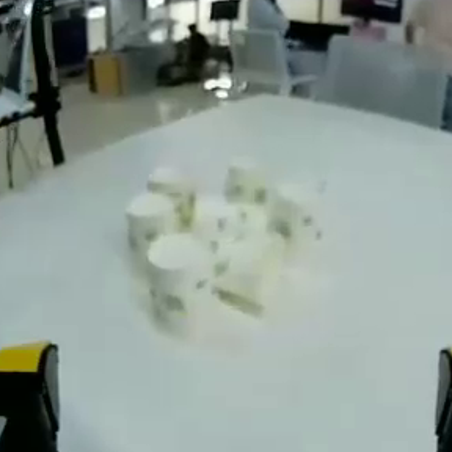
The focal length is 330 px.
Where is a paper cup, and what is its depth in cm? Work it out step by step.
Position in the image: (181, 270)
Edges: (149, 282), (211, 282)
Size in the image = 211 − 149 = 62 px
True size ≈ 5.2 cm
Distance from the camera = focal length × true size ÷ size in the image = 330 × 5.2 ÷ 62 = 27.7 cm
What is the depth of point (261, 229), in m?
0.376
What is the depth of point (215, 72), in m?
5.429
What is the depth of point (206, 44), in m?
5.214
